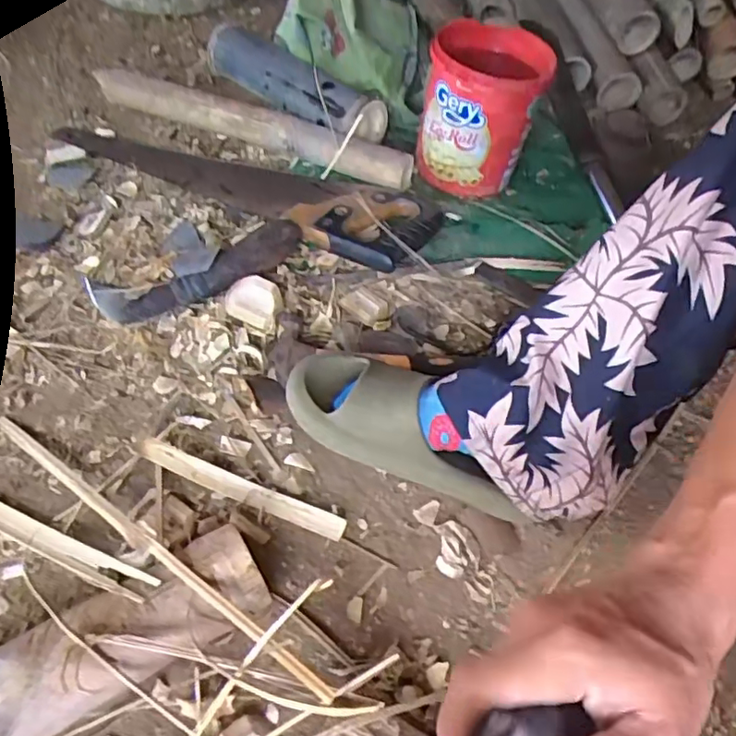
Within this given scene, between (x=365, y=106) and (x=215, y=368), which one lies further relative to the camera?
(x=365, y=106)

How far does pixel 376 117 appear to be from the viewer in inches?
30.16

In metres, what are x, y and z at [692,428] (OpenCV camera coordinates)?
(0.316, 0.059, 0.586)

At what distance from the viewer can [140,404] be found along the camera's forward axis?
1.817ft

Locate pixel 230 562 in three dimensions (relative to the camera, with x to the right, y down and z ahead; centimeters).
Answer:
(-9.7, 13.8, 42.5)

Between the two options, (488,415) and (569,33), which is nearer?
(488,415)

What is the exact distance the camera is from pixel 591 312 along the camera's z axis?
0.44 metres

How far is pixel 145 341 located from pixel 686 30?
36.58 inches

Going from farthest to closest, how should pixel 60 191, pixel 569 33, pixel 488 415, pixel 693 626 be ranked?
1. pixel 569 33
2. pixel 60 191
3. pixel 488 415
4. pixel 693 626

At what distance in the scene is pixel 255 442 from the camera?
537 mm

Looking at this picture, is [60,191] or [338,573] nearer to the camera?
[338,573]

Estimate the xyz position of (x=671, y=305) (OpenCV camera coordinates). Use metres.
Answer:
(0.212, -0.044, 0.419)

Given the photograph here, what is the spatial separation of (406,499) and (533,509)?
0.11m

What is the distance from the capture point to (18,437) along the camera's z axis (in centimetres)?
51.7

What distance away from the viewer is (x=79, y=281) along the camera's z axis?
0.62 m

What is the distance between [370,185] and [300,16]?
0.27 meters

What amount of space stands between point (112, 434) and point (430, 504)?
287 mm

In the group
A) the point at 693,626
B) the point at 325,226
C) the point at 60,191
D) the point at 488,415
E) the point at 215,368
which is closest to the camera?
the point at 693,626

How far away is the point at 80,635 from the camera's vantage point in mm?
391

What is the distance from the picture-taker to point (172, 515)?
1.589ft

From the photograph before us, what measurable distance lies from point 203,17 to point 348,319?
0.64 m

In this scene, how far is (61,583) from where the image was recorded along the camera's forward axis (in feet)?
1.48

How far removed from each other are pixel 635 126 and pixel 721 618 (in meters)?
0.74
